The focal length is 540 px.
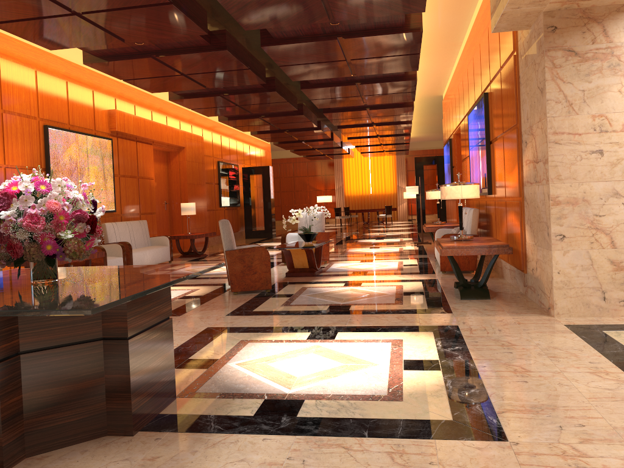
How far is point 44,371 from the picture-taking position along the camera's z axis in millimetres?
2556

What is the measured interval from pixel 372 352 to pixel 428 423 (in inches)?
51.5

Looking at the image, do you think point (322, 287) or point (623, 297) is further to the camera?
point (322, 287)

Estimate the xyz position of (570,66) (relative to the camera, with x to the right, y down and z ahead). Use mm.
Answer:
(2289, -1294, 4777)

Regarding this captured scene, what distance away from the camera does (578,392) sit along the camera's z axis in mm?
3023

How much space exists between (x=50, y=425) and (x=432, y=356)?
2.45m

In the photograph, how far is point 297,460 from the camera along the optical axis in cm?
237

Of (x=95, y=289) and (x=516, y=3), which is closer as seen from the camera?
(x=95, y=289)

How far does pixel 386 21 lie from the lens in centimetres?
683

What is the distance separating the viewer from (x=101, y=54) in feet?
25.2

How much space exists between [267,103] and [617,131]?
7.80 m

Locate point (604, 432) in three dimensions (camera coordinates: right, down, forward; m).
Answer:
(1.35, 1.02, 2.50)

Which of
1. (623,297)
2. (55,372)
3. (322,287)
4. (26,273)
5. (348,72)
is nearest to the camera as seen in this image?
(55,372)

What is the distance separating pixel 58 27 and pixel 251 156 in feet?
47.7

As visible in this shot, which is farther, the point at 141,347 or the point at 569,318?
the point at 569,318

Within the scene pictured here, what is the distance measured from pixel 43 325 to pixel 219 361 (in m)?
1.62

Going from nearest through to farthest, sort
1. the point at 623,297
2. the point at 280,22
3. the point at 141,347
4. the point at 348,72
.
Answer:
1. the point at 141,347
2. the point at 623,297
3. the point at 280,22
4. the point at 348,72

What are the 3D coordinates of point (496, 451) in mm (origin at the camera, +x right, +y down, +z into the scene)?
(810, 1047, 2366)

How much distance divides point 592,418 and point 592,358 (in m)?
1.10

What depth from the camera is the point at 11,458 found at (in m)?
2.42

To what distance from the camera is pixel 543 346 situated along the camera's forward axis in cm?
395

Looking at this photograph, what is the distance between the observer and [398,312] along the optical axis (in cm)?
535

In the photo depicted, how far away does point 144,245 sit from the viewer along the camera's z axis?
11.1m
